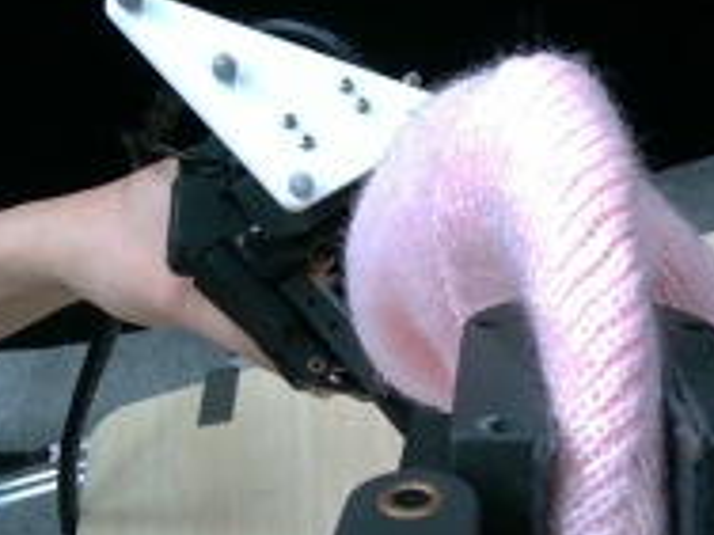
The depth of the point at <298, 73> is 0.23 meters.
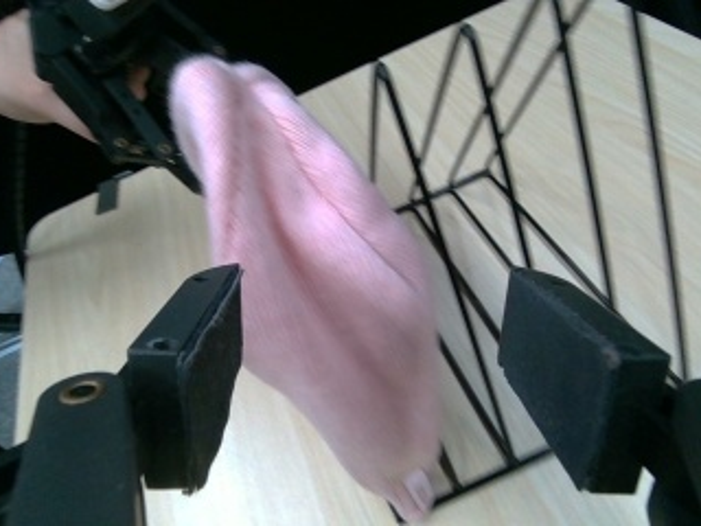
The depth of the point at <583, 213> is 0.33 meters.
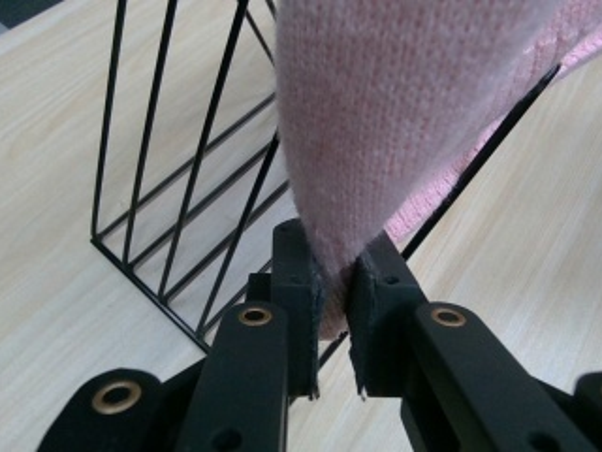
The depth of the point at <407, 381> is 0.08 meters.
